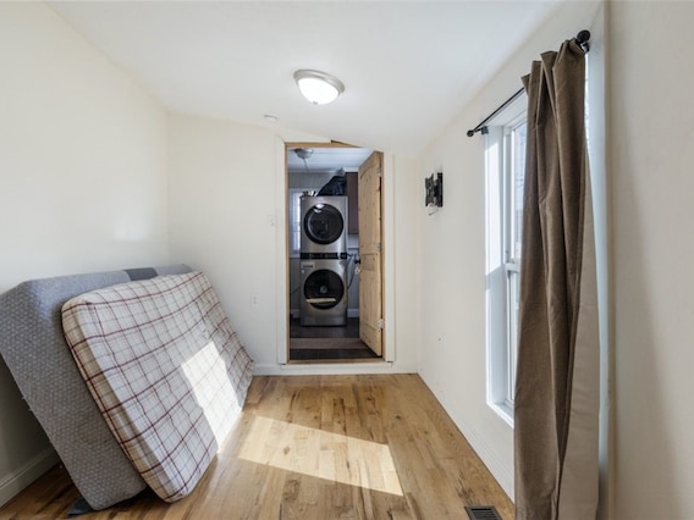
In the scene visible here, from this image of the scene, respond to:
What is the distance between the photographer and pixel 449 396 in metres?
2.36

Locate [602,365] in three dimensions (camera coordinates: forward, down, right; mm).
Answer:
(1050, 310, 751)

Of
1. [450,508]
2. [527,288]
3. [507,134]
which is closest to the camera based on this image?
[527,288]

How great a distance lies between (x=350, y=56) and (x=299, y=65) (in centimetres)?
32

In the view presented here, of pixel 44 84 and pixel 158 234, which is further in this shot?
pixel 158 234

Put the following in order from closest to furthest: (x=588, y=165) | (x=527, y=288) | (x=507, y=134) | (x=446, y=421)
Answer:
(x=588, y=165) → (x=527, y=288) → (x=507, y=134) → (x=446, y=421)

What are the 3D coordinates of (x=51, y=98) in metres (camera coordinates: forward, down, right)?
(1.72, -0.81, -1.48)

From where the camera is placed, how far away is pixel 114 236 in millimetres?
2237

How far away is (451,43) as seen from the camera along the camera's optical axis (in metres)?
1.51

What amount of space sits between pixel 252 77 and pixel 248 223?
1.30 metres

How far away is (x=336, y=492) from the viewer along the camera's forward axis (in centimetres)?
157

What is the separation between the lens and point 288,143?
3.15 m

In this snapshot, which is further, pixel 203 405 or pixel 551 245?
pixel 203 405

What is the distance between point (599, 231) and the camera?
3.47 feet

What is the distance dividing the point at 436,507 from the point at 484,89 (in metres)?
1.96

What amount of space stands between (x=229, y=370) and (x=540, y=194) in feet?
7.18

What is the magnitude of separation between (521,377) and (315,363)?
7.26 ft

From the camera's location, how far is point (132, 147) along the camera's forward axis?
8.05 feet

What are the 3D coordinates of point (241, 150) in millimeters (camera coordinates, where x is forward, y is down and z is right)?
(3097, -975, -944)

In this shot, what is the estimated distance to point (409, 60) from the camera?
1674 mm

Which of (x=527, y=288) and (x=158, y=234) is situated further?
(x=158, y=234)

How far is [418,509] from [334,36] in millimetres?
2086

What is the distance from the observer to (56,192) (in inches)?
68.6
